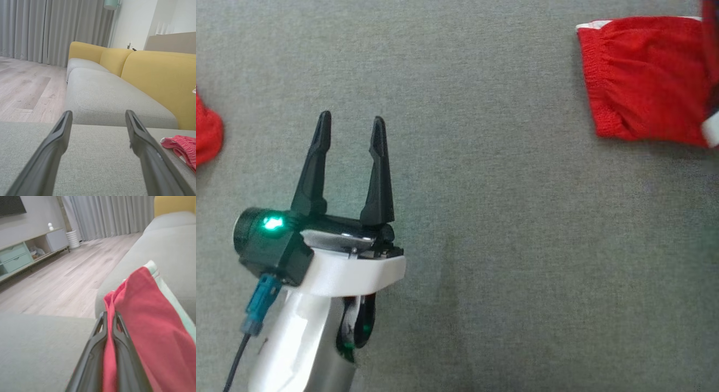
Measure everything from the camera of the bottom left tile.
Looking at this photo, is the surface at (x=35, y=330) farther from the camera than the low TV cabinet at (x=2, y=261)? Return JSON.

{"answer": false}

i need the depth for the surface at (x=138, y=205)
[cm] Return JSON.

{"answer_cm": 293.4}

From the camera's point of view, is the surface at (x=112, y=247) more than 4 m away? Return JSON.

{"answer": false}

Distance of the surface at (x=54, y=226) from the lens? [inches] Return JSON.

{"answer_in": 122.0}

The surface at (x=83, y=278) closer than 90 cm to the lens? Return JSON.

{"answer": false}

